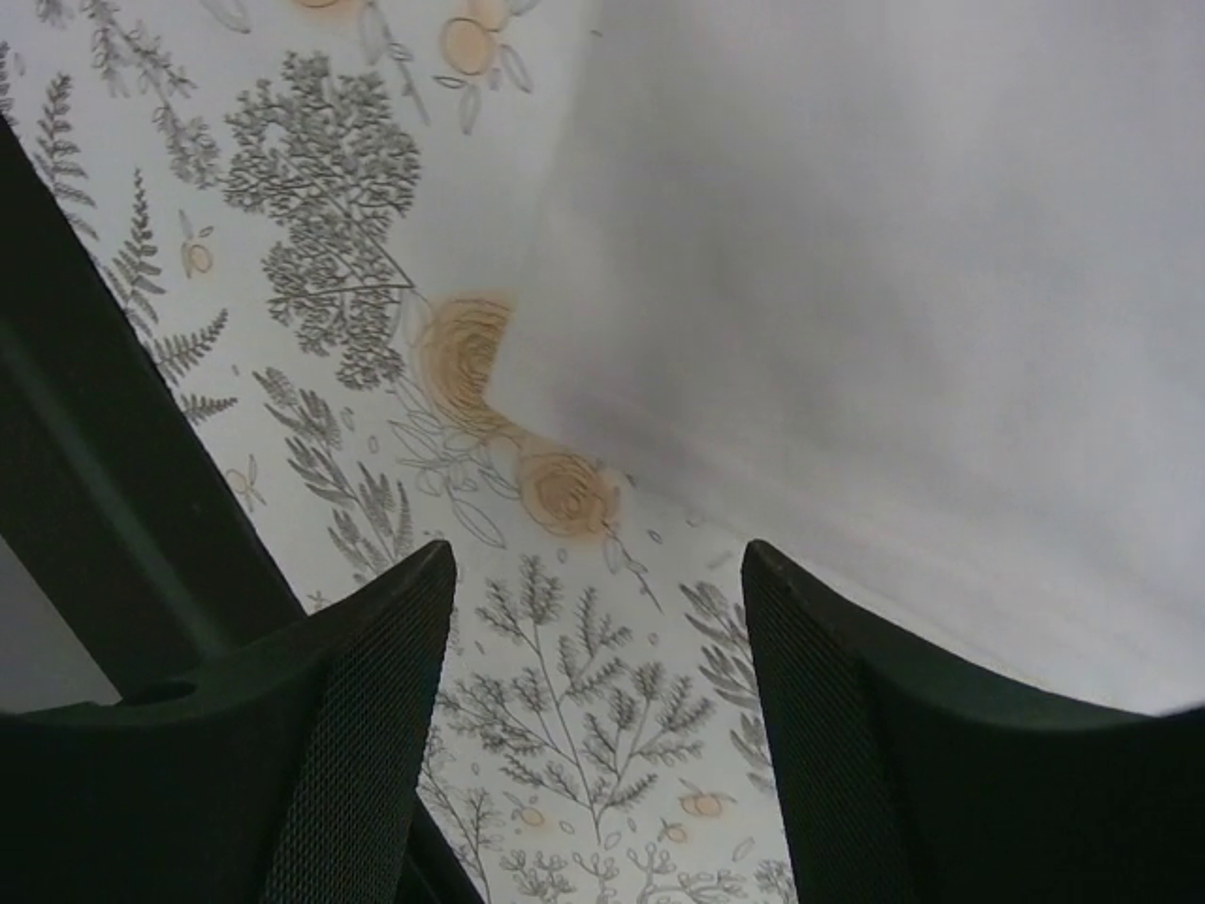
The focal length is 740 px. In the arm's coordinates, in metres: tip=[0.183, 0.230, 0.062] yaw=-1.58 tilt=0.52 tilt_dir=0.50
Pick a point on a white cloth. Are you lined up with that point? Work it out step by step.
White cloth: pixel (863, 287)
Spot straight below the gripper: (654, 451)
Gap right in the image: about 0.047 m
Gap up in the image: about 0.046 m
Image right, in the arm's axes = (cos(yaw), sin(yaw)) = (cos(-1.58), sin(-1.58)) = (-0.009, -1.000)
Image up, in the arm's axes = (-sin(yaw), cos(yaw)) = (1.000, -0.009)
Move = gap right * image right + gap up * image up = 0.047 * (-0.009, -1.000) + 0.046 * (1.000, -0.009) = (0.046, -0.047) m
New position = tip + move = (0.183, 0.230) + (0.046, -0.047) = (0.229, 0.183) m
Length of the move = sqrt(0.046^2 + (-0.047)^2) = 0.066 m
Lined up (within 0.02 m)? 0.066 >= 0.02, so no
